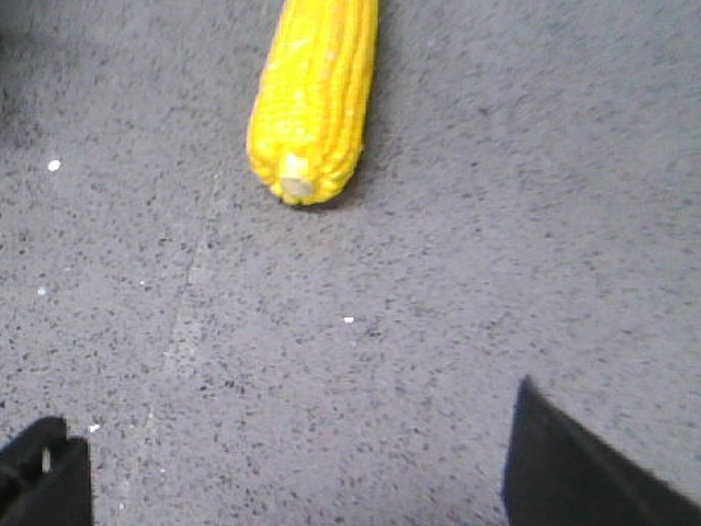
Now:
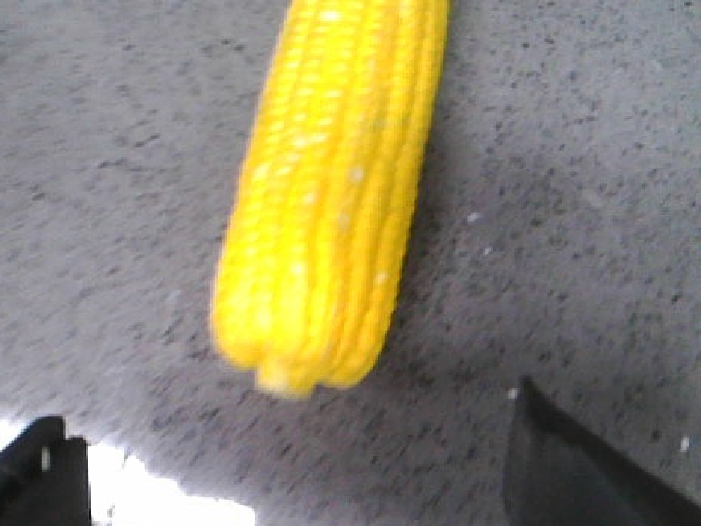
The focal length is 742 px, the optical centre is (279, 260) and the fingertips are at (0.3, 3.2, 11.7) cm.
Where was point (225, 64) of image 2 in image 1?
[247, 57]
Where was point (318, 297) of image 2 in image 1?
[312, 109]
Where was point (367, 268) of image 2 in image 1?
[341, 104]
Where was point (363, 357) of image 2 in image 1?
[343, 152]
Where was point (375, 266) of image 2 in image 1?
[346, 104]
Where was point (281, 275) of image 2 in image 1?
[290, 101]
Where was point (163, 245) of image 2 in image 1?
[212, 148]
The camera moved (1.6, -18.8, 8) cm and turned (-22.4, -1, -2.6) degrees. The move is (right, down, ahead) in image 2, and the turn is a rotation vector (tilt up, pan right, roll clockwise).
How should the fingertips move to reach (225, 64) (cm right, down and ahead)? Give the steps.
In image 1: (247, 57)
Lens distortion: small
Corrected for the turn = (247, 57) rotated by (22.4, 1, 2.6) degrees = (273, -315)
Disparity in y = -315 - 64 = -379 px
Pixels from centre = -315 - 260 = -575 px
Depth = (focal length · move down - pixels from centre · move ahead) / disparity = (742 · (-18.8) - (-575) · 8) / (-379) = (-13949.6 - (-4600)) / (-379) = -9349.6 / (-379) = 24.7 cm
Right of the camera = (x - centre x) · depth / focal length = (225 - 279) · 24.7 / 742 = -1.8 cm
Down from the camera = (y - centre y) · depth / focal length = (64 - 260) · 24.7 / 742 = -6.5 cm
From the fingertips = (right, down, depth) - fingertips = (-1.8, -6.5, 24.7) - (0.3, 3.2, 11.7) = (-2.1, -9.7, 13.0) cm
If I closed now, would that point be between the fingertips? no
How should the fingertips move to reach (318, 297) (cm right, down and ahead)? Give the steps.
In image 1: (312, 109)
Lens distortion: small
Corrected for the turn = (312, 109) rotated by (22.4, 1, 2.6) degrees = (348, -236)
Disparity in y = -236 - 297 = -533 px
Pixels from centre = -236 - 260 = -496 px
Depth = (focal length · move down - pixels from centre · move ahead) / disparity = (742 · (-18.8) - (-496) · 8) / (-533) = (-13949.6 - (-3968)) / (-533) = -9981.6 / (-533) = 18.7 cm
Right of the camera = (x - centre x) · depth / focal length = (318 - 279) · 18.7 / 742 = 1.0 cm
Down from the camera = (y - centre y) · depth / focal length = (297 - 260) · 18.7 / 742 = 0.9 cm
From the fingertips = (right, down, depth) - fingertips = (1.0, 0.9, 18.7) - (0.3, 3.2, 11.7) = (0.7, -2.3, 7.0) cm
If I closed now, would that point be between the fingertips? no
